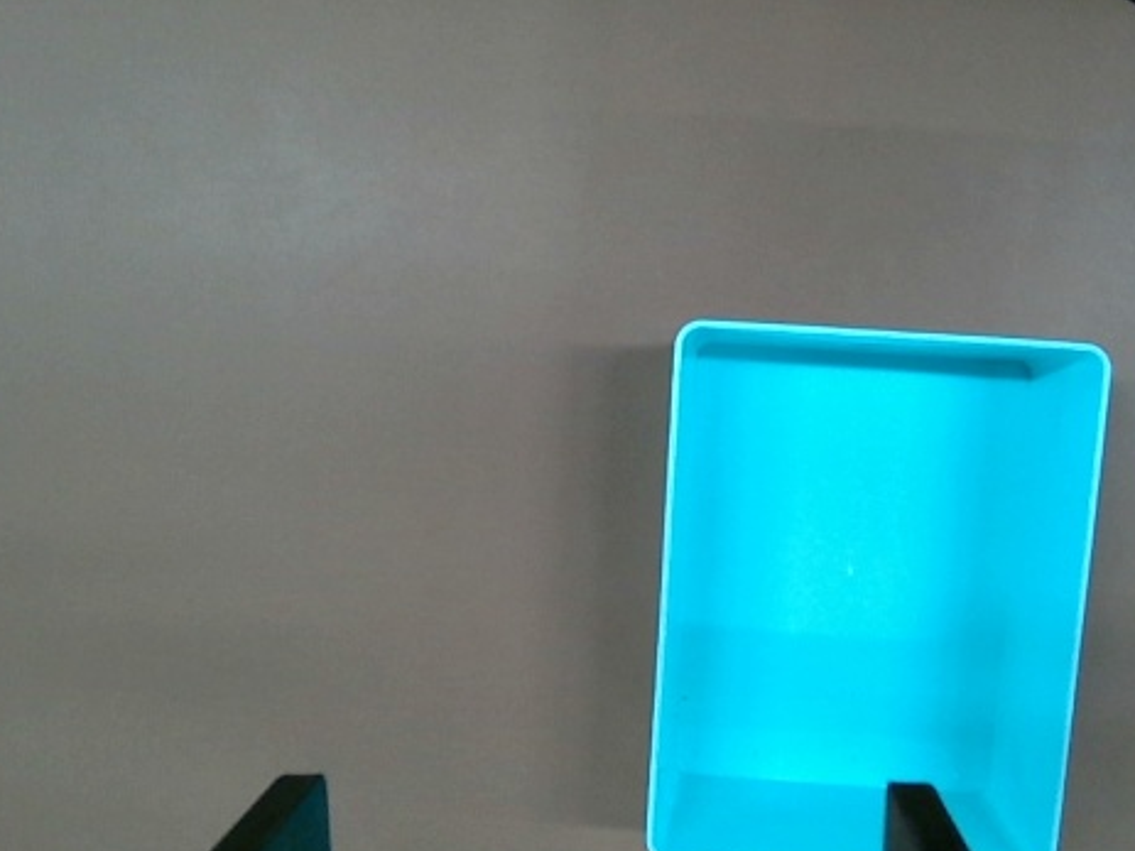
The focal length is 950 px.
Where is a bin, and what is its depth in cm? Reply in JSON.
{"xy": [881, 602], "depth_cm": 63.7}
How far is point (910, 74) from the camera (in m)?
0.603
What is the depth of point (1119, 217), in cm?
60.7
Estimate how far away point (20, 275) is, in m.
0.637
